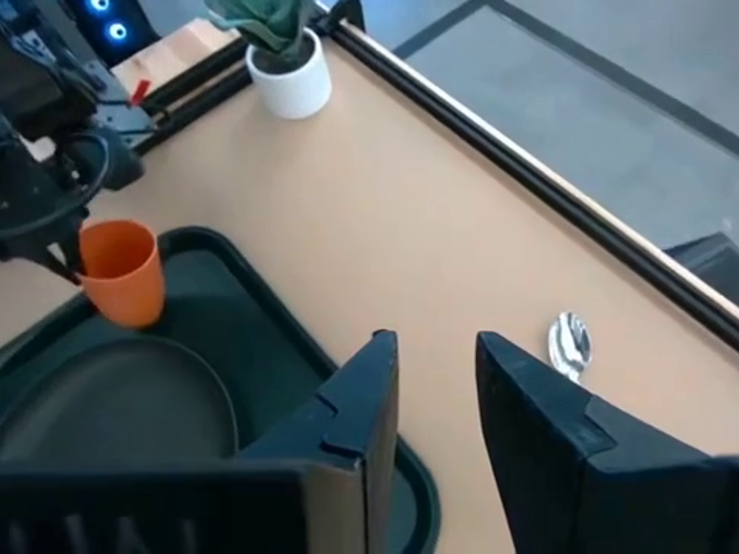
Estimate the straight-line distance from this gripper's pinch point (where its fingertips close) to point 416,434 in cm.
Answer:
38.0

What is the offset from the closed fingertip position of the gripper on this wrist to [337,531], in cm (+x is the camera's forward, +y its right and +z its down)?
(-6.6, -2.1, 0.3)

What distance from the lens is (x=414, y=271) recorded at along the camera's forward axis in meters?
0.552

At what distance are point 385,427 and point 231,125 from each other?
70.3 cm

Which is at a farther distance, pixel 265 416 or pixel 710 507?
pixel 265 416

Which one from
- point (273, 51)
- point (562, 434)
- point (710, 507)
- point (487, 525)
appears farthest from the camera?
point (273, 51)

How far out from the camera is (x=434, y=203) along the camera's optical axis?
59.1 centimetres

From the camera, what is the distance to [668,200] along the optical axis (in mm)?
1507

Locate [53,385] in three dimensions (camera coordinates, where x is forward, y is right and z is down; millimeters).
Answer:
(527, -324, 111)

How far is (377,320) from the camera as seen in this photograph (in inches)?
20.86

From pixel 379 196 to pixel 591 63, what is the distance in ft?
5.407

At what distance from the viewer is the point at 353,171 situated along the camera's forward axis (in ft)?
2.083

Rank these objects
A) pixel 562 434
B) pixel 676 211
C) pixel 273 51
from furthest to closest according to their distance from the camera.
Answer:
pixel 676 211 > pixel 273 51 > pixel 562 434

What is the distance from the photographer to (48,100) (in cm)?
42.0

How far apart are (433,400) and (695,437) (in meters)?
0.236

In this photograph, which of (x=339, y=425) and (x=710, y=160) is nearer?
(x=339, y=425)

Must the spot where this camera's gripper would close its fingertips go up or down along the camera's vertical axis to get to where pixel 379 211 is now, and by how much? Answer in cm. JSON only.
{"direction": "up", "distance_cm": 9.8}

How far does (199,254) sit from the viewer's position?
1.993 ft

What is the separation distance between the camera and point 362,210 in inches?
23.78

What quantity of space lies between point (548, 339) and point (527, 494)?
1.450ft

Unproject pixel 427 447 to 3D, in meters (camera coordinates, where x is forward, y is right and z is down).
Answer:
(0.457, 0.054, 0.158)

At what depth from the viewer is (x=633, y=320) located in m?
0.481

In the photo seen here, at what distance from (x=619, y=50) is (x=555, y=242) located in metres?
1.736

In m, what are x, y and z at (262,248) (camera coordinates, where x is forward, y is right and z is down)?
(0.601, -0.126, -0.034)

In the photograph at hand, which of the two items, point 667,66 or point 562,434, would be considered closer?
point 562,434

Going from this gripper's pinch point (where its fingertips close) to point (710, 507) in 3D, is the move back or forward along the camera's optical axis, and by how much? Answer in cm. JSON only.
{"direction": "back", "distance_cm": 7.0}

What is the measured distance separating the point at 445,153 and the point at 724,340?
371 millimetres
